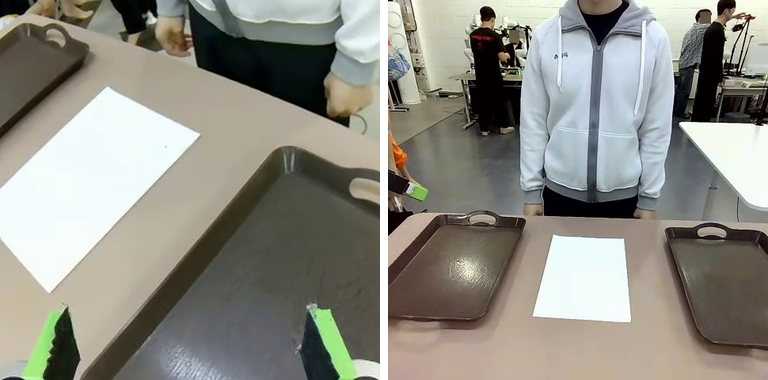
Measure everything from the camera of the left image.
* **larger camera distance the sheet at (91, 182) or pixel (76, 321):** sheet at (91, 182)
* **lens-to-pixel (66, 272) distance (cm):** 50.6
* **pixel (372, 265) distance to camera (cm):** 42.5
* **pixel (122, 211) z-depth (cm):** 54.3
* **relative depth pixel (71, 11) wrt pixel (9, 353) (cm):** 192.5
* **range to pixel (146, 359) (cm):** 41.9
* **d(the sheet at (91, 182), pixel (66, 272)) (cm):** 13.8
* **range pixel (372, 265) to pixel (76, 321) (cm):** 34.5
